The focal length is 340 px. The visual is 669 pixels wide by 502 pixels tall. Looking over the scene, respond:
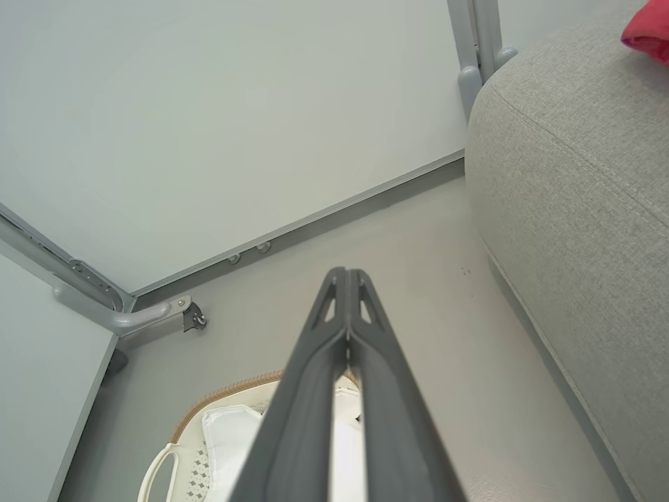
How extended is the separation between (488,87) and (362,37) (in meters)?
0.28

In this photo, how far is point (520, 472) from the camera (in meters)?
0.40

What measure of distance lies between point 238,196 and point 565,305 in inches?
25.14

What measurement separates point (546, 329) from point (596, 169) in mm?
184

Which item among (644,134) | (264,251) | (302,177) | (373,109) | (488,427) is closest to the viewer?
(644,134)

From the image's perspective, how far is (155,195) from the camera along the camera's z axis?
729 mm

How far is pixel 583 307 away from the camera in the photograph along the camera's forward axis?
0.25 m

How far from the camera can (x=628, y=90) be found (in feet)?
0.79

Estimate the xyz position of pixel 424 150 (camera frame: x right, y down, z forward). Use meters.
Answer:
(0.188, -0.209, 0.717)

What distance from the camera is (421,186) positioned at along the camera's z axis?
0.82 meters

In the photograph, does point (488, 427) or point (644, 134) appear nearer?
point (644, 134)

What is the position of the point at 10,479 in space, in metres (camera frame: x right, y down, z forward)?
(-0.532, 0.375, 0.530)

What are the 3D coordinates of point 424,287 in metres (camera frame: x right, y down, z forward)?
(0.163, 0.067, 0.628)

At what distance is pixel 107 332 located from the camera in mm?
797

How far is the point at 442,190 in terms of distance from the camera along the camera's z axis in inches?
30.58

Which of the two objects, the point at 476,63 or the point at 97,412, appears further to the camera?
the point at 97,412

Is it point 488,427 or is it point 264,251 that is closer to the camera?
point 488,427

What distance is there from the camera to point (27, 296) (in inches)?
26.04

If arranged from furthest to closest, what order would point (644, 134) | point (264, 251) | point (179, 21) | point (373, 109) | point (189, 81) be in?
point (264, 251)
point (373, 109)
point (189, 81)
point (179, 21)
point (644, 134)

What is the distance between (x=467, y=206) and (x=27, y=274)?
909 millimetres

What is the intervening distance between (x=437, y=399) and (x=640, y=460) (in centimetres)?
27.7

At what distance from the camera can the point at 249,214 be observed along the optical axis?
0.78 meters

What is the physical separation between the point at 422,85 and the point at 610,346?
54.3 centimetres
